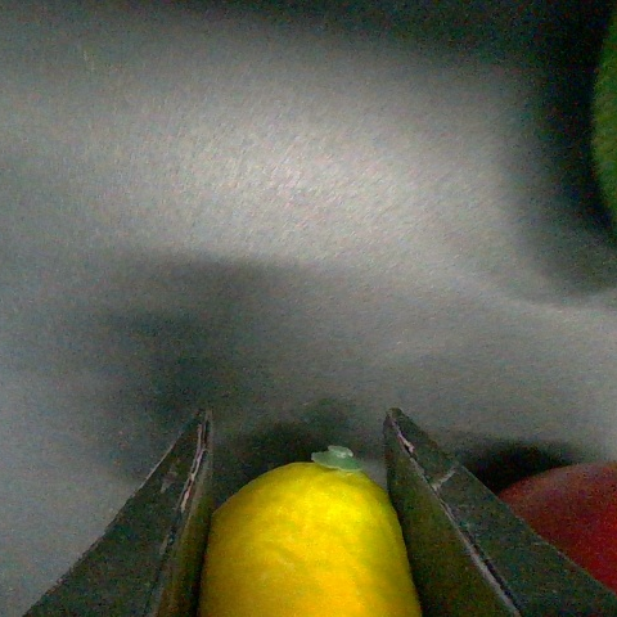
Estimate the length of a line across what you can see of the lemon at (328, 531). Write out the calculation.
Real size ≈ 3.2 cm
Edge pixels: (210, 531), (400, 531)
Size in pixels = 400 - 210 = 190 px
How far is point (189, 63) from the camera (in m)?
0.12
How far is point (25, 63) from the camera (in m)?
0.12
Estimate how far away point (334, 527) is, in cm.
7.9
